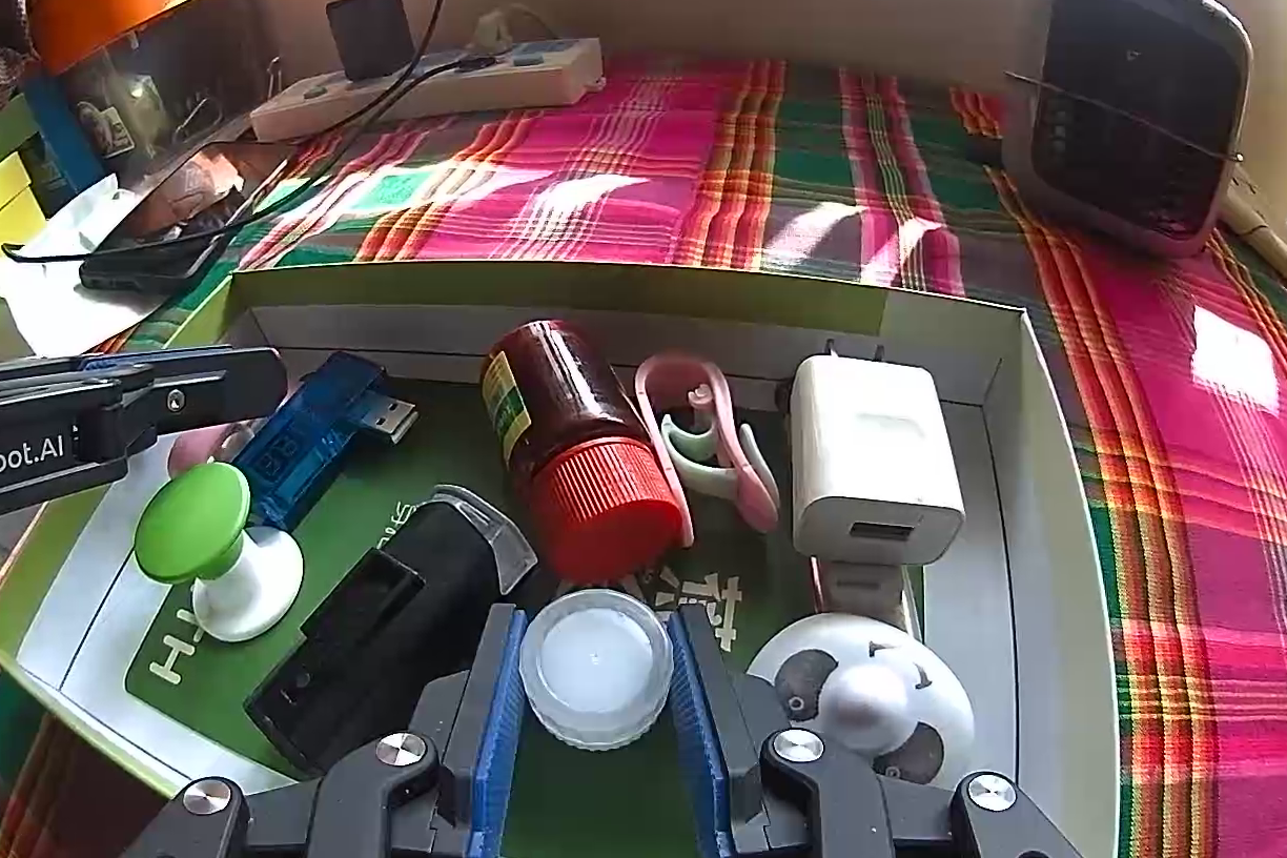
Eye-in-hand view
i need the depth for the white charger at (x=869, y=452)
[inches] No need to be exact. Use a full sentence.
The distance between the lens and the white charger at (x=869, y=452) is 5 in.
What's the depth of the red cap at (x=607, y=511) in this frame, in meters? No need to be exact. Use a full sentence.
The camera is separated from the red cap at (x=607, y=511) by 0.12 m.
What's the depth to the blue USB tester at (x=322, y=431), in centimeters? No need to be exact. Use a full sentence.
The blue USB tester at (x=322, y=431) sits 16 cm from the camera.
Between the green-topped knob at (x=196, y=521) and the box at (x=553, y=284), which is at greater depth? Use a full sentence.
Of the green-topped knob at (x=196, y=521) and the box at (x=553, y=284), the one with the larger depth is the box.
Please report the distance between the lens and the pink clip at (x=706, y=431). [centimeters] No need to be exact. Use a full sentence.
The distance between the lens and the pink clip at (x=706, y=431) is 15 cm.
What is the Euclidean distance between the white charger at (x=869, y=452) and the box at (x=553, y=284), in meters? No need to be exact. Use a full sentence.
Taking depth into account, the white charger at (x=869, y=452) and the box at (x=553, y=284) are 0.09 m apart.
